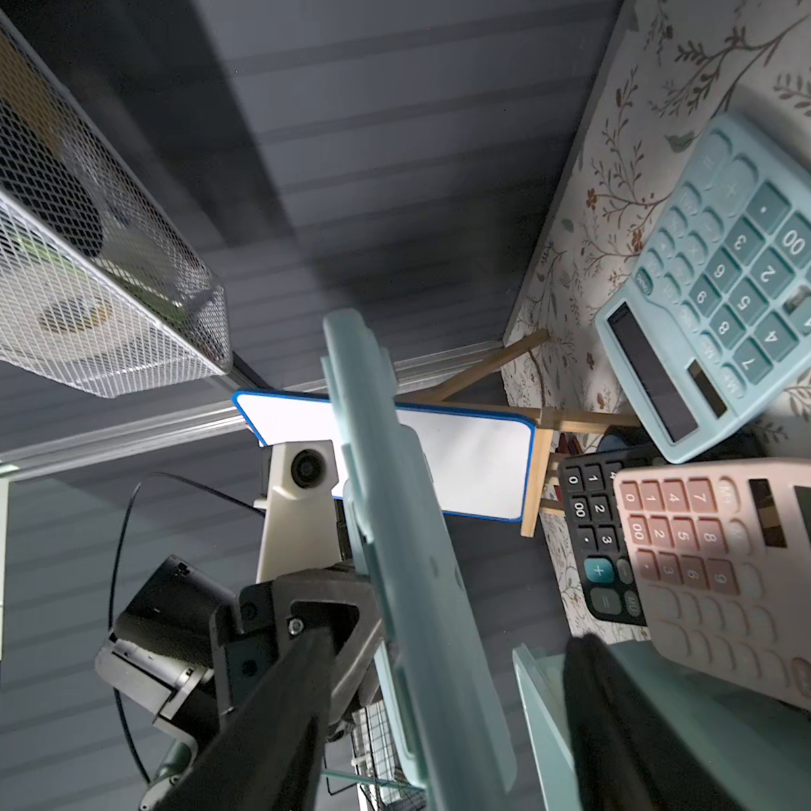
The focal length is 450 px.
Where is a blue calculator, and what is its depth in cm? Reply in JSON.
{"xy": [757, 277], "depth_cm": 21.6}
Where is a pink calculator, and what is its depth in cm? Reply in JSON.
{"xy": [771, 606], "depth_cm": 23.9}
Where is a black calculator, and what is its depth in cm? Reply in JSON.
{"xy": [586, 471], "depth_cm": 34.5}
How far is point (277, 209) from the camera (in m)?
0.430
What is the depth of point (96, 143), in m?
0.291
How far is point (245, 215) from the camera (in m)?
0.428
